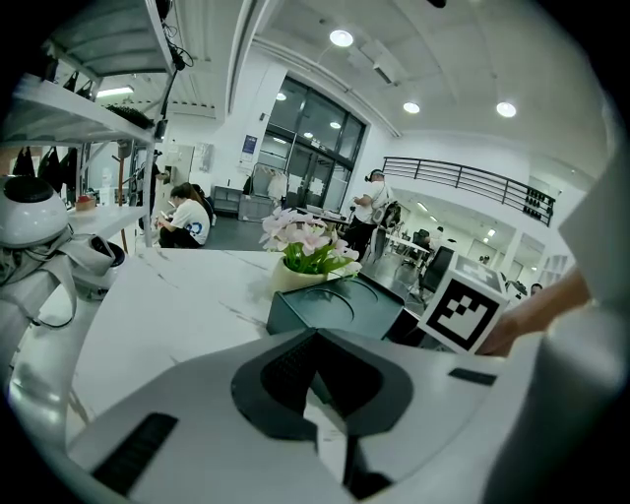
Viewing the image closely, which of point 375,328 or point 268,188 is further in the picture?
point 268,188

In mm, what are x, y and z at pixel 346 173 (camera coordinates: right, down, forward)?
(1206, -3045, 5124)

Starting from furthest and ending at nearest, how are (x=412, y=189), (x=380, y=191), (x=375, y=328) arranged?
(x=412, y=189) → (x=380, y=191) → (x=375, y=328)

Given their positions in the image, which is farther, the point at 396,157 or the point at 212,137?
the point at 396,157

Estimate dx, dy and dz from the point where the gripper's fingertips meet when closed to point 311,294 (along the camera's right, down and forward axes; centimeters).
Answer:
(-1.2, 1.2, 12.7)

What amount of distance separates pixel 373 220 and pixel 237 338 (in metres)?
2.076

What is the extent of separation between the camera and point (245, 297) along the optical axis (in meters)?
0.272

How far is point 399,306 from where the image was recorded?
278 millimetres

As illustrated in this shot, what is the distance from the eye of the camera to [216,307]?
223 millimetres

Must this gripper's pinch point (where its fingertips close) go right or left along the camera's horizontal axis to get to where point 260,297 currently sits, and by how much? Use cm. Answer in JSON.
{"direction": "left", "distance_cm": 11.7}

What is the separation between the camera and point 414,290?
2.325 m

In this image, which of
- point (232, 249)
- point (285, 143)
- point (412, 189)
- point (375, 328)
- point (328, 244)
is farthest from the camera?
point (412, 189)

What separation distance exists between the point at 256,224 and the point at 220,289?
361.5 cm

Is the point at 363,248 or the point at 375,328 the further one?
the point at 363,248

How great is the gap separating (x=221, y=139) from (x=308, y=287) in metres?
4.372

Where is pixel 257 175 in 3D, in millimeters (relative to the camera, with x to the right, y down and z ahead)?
(-1545, -2170, 3664)

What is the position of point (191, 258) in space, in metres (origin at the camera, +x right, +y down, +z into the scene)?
(-0.315, 0.010, 0.321)

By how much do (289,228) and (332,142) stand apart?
5656mm

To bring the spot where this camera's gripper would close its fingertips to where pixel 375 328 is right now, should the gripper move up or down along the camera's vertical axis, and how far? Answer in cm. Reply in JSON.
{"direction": "down", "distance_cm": 5.8}

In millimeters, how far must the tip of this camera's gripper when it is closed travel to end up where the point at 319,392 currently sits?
115

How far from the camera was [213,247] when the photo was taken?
1915 millimetres

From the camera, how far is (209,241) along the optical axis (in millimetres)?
2033

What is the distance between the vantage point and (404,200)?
18.454 feet

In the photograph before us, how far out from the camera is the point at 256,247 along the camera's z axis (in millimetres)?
2358

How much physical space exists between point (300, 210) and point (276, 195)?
6.842 feet

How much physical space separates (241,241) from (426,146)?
21.832ft

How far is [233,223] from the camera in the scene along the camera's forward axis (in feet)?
10.224
